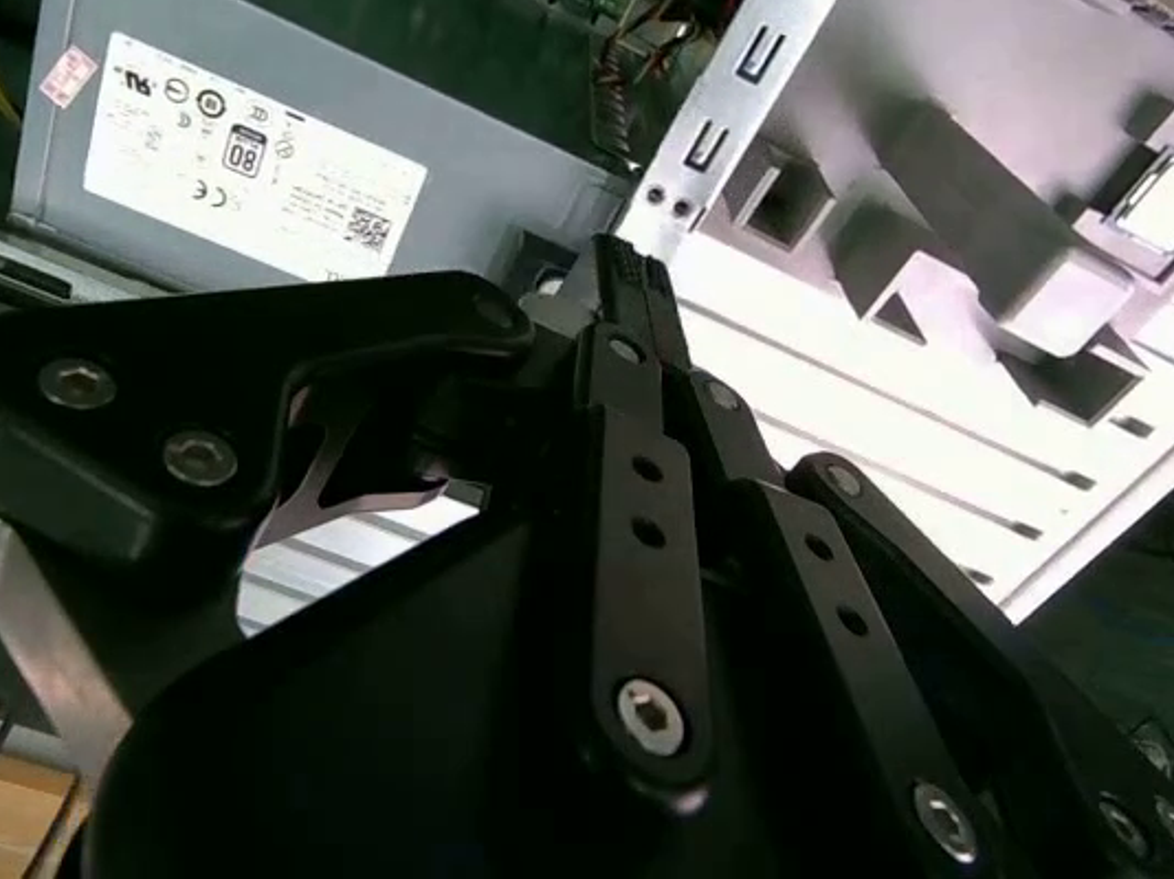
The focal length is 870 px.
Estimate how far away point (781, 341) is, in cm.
41.7
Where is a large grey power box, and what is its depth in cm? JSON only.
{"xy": [282, 97], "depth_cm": 20.4}
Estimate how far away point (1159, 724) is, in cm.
188.5
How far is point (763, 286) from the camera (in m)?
0.401
